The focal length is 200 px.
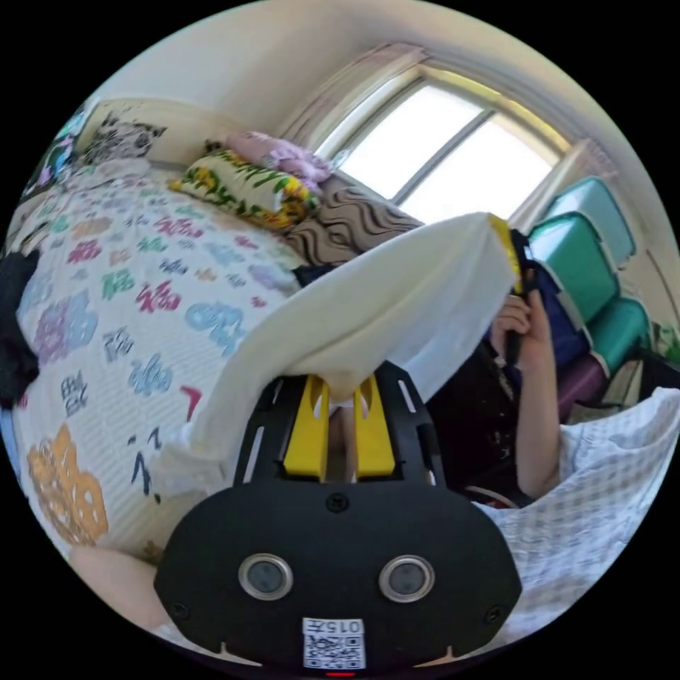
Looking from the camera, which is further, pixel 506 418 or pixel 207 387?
pixel 506 418

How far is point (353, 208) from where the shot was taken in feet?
3.366

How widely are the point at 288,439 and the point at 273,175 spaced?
1356mm

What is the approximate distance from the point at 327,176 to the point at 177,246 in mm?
1291

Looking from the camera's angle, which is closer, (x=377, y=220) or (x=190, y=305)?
(x=190, y=305)

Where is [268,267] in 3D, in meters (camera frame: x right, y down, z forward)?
(-0.328, -0.351, 0.795)

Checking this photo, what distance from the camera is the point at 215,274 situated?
0.544 metres

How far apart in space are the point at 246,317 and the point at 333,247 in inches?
30.75

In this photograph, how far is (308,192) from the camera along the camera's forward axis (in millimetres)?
1069

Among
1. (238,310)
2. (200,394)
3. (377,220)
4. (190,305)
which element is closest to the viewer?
(200,394)

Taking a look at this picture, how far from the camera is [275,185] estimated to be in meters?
0.850

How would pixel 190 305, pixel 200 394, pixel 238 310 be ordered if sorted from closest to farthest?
pixel 200 394 → pixel 190 305 → pixel 238 310

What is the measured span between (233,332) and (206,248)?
1.396ft

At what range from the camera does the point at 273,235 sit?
110.0 cm

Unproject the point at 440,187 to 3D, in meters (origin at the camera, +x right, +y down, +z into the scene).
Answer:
(0.746, -1.243, 1.138)

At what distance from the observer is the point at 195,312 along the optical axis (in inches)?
16.29

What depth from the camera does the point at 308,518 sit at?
4.2cm

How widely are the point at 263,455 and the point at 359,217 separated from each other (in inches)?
49.13

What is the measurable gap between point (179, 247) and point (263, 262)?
366 millimetres

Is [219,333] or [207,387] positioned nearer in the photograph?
[207,387]

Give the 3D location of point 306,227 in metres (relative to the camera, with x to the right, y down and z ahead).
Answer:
(-0.240, -0.766, 1.128)

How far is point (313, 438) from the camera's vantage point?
70mm

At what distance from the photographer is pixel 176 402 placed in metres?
0.276
